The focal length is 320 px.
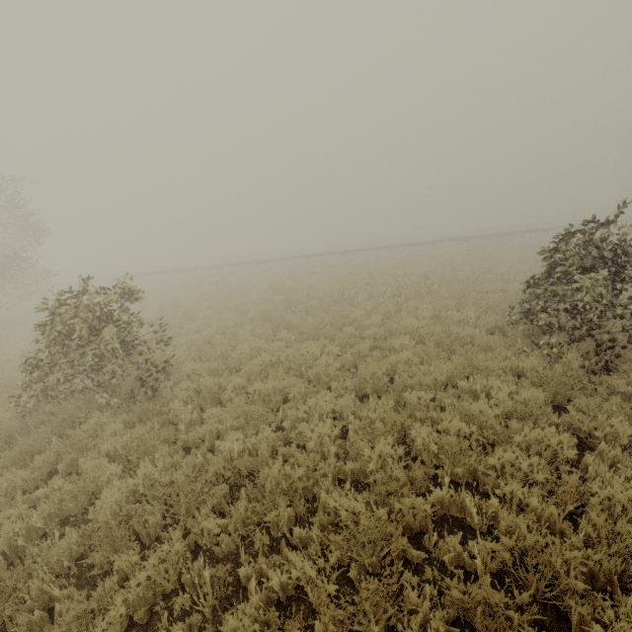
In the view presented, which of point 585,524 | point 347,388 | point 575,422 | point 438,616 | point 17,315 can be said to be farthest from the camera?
point 17,315

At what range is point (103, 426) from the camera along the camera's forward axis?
644cm

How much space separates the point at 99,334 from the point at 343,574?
20.0 ft

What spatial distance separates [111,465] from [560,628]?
19.8 feet

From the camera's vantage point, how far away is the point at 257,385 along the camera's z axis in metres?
7.01

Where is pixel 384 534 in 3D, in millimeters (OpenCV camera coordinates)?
(755, 2405, 3475)

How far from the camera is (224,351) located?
978 cm

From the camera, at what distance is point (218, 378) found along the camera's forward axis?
7.69 m

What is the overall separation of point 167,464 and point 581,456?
20.8ft

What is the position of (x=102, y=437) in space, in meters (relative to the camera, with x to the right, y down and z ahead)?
(-4.05, 2.31, 5.99)

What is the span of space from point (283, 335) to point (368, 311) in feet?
12.6

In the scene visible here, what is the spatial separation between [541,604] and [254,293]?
1609 centimetres

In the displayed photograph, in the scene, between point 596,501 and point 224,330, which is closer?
point 596,501

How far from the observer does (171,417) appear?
6582 mm

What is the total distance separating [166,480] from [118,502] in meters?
0.60

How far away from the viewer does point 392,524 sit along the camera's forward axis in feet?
11.5

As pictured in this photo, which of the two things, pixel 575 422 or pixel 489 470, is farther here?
pixel 575 422

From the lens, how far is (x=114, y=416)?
6.79 meters

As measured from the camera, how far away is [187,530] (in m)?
4.22

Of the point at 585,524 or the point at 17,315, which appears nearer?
the point at 585,524

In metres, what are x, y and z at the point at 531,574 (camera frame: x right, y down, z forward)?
(2.11, 2.53, 3.09)

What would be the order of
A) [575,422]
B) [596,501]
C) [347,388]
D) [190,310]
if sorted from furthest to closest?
[190,310] → [347,388] → [575,422] → [596,501]

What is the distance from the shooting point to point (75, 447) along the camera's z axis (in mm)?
5539
